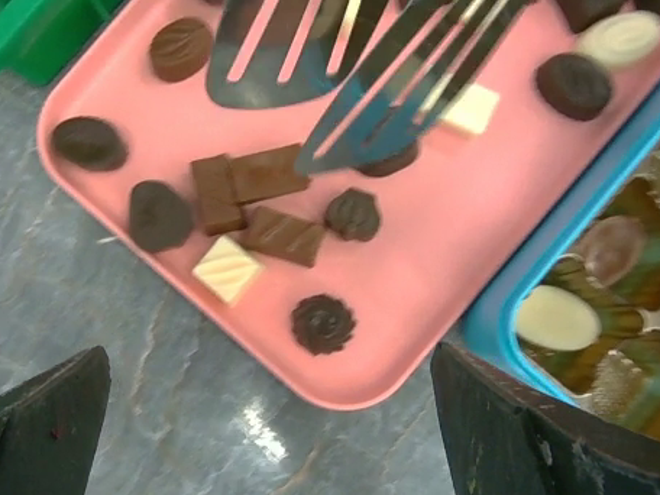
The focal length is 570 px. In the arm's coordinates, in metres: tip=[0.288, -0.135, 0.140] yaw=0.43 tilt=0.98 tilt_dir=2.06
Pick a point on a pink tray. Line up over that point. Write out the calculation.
Pink tray: pixel (459, 210)
Where the gripper would land: (298, 352)
Offset right in the image ≈ 0.079 m
Offset up in the image ≈ 0.067 m
Image right, in the arm's axes = (cos(yaw), sin(yaw)) = (cos(0.43), sin(0.43)) = (0.909, 0.417)
Image up, in the arm's axes = (-sin(yaw), cos(yaw)) = (-0.417, 0.909)
Move = offset right × image right + offset up × image up = 0.079 × (0.909, 0.417) + 0.067 × (-0.417, 0.909) = (0.044, 0.094) m
New position = tip + move = (0.288, -0.135) + (0.044, 0.094) = (0.332, -0.041) m
Length of the move = √(0.044² + 0.094²) = 0.104 m
Lined up already (within 0.02 m)? 0.104 ≥ 0.02, so no
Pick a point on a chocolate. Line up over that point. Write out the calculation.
Chocolate: pixel (159, 213)
Where the gripper would land: (298, 352)
Offset right in the image ≈ -0.062 m
Offset up in the image ≈ 0.065 m
Image right, in the arm's axes = (cos(yaw), sin(yaw)) = (cos(0.43), sin(0.43)) = (0.909, 0.417)
Image up, in the arm's axes = (-sin(yaw), cos(yaw)) = (-0.417, 0.909)
Move = offset right × image right + offset up × image up = -0.062 × (0.909, 0.417) + 0.065 × (-0.417, 0.909) = (-0.083, 0.033) m
New position = tip + move = (0.288, -0.135) + (-0.083, 0.033) = (0.205, -0.102) m
Length of the move = √((-0.083)² + 0.033²) = 0.089 m
Lined up already (within 0.02 m)? 0.089 ≥ 0.02, so no
